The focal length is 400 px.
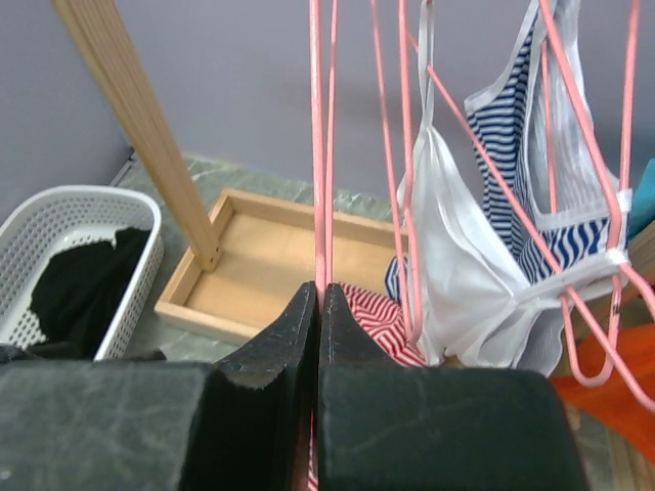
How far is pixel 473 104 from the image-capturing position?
0.455 meters

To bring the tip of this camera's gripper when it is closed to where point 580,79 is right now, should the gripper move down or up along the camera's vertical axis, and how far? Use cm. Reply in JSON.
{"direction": "up", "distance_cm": 14.4}

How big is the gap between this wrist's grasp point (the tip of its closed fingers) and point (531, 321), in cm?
20.8

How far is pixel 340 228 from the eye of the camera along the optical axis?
0.663 metres

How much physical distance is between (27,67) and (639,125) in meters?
0.866

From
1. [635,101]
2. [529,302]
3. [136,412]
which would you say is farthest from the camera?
[635,101]

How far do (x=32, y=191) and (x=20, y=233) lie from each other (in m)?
0.078

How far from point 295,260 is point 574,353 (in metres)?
0.470

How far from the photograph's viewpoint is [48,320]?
49.5 centimetres

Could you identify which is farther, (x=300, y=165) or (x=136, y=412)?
(x=300, y=165)

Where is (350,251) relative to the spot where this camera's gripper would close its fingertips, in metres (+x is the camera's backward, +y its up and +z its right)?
(-0.518, 0.006, 0.031)

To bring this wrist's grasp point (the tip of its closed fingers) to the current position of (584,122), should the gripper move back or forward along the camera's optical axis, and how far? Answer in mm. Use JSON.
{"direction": "forward", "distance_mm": 40}

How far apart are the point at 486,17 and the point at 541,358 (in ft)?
1.251

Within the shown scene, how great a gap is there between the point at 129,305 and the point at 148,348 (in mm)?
74

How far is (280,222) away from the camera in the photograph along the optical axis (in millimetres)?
695

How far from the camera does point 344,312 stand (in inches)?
4.42

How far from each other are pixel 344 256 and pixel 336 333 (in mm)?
567

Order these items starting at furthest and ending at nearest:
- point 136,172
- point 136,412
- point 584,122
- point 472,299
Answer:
1. point 136,172
2. point 472,299
3. point 584,122
4. point 136,412

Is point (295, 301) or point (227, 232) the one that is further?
point (227, 232)

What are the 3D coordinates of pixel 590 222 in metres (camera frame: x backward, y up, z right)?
(-0.232, 0.012, 0.148)

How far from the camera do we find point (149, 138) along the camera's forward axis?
422 mm

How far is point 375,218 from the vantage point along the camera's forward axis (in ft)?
2.338

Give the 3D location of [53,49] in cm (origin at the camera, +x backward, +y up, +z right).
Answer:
(-63.7, 31.1, -45.1)

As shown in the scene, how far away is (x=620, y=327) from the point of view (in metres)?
0.407

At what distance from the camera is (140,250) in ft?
1.957

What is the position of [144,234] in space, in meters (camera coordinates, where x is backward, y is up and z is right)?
(-0.630, 0.014, -0.299)

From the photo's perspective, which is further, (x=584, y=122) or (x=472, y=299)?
(x=472, y=299)
